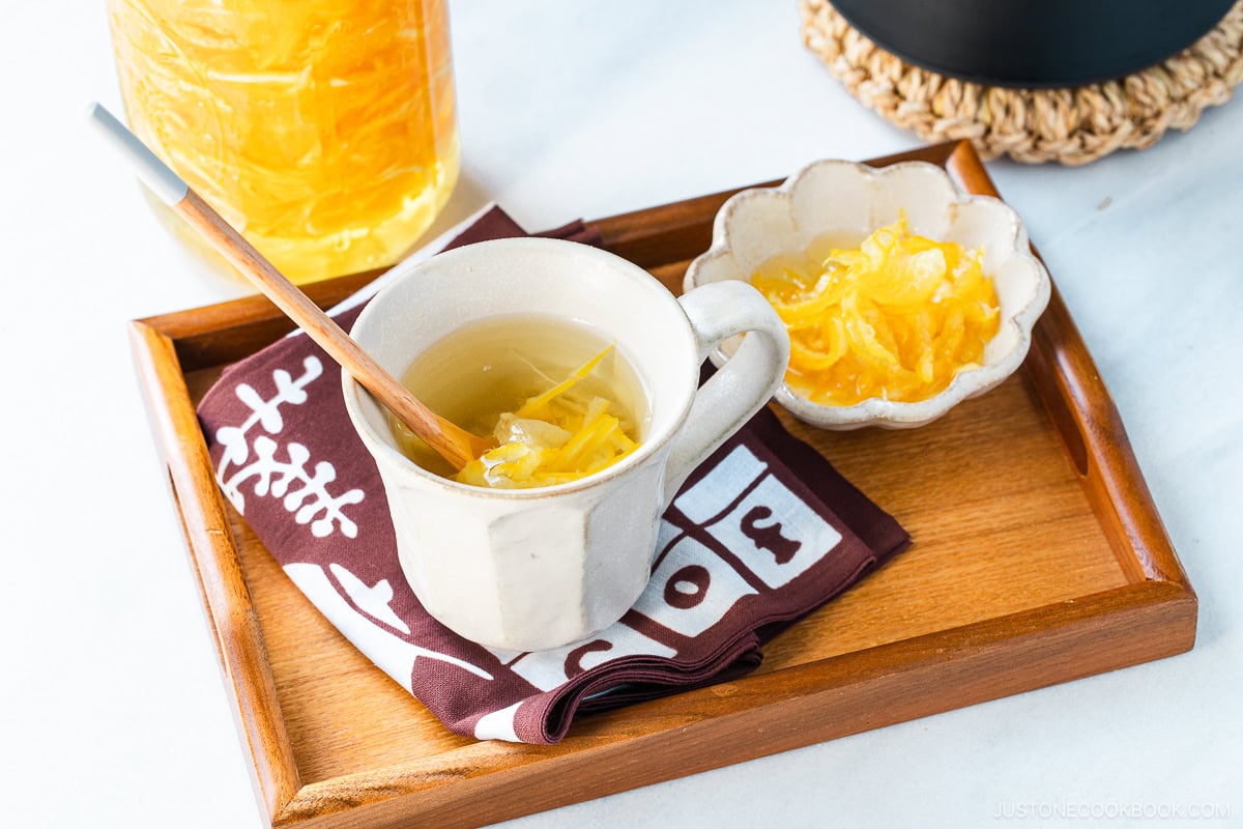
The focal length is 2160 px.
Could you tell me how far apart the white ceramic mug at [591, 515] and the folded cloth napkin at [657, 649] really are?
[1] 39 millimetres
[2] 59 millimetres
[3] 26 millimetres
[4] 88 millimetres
[2] 59 millimetres
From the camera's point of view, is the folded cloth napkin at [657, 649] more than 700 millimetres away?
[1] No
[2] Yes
[1] No
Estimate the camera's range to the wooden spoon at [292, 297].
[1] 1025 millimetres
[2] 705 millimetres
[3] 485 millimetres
[3] 485 millimetres
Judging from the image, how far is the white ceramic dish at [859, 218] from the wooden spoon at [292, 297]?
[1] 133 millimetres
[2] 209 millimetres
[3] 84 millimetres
[2] 209 millimetres
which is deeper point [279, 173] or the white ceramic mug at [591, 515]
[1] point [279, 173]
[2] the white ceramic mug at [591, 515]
[1] point [279, 173]
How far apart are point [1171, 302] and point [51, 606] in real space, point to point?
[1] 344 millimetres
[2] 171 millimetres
[1] 344 millimetres
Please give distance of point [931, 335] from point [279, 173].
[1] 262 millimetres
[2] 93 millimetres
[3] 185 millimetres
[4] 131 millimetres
[3] 185 millimetres
